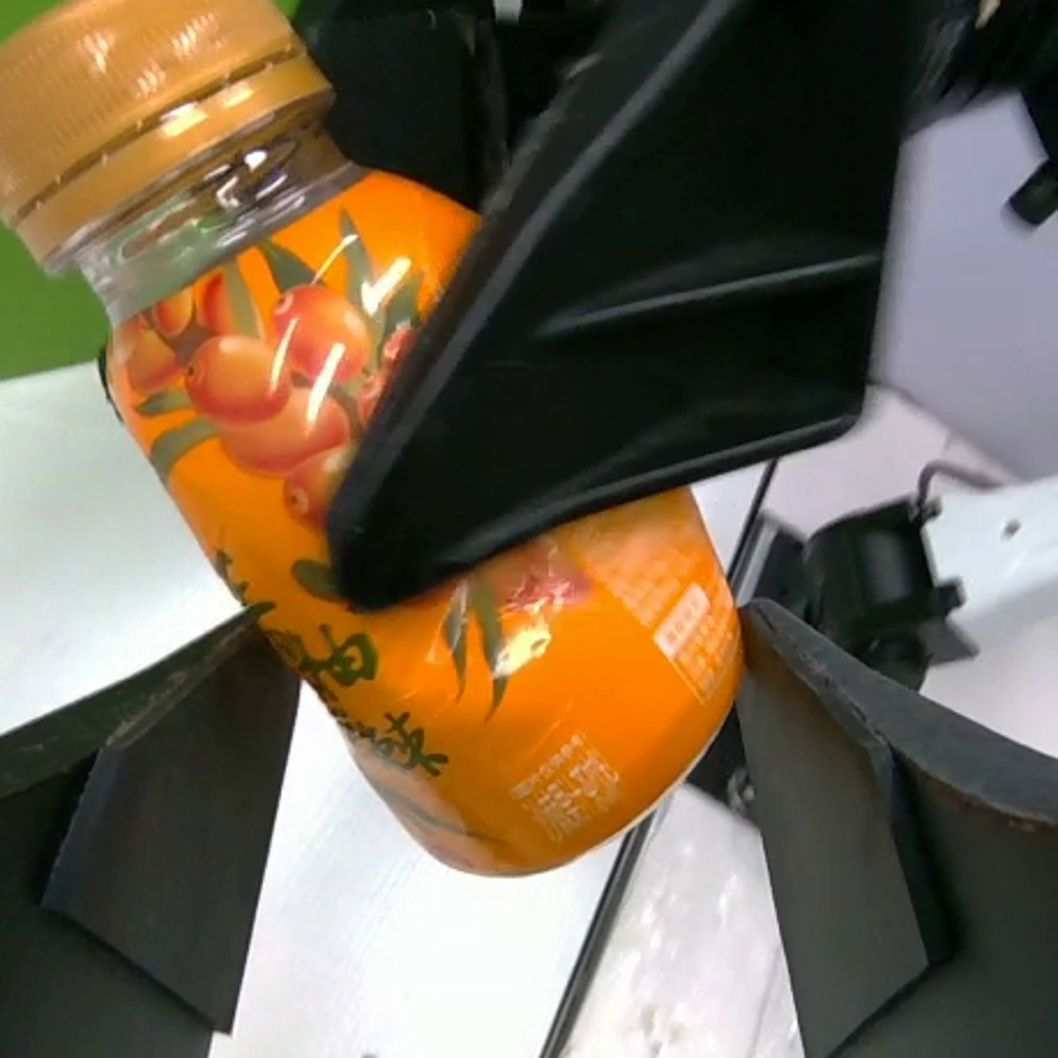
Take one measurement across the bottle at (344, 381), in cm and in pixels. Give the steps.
True span ≈ 12.1 cm
Edge pixels: (69, 0), (651, 806)
Span in pixels = √((651 - 69)² + (806 - 0)²) = 994 px
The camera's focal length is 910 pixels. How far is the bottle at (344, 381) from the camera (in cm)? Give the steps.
Distance = focal length · true span / span in pixels = 910 · 12.1 / 994 = 11.1 cm
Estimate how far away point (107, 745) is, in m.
0.087
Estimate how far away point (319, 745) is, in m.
0.424
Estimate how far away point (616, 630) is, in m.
0.121
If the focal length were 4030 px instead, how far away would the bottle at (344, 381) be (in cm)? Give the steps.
Distance = focal length · true span / span in pixels = 4030 · 12.1 / 994 = 49.1 cm
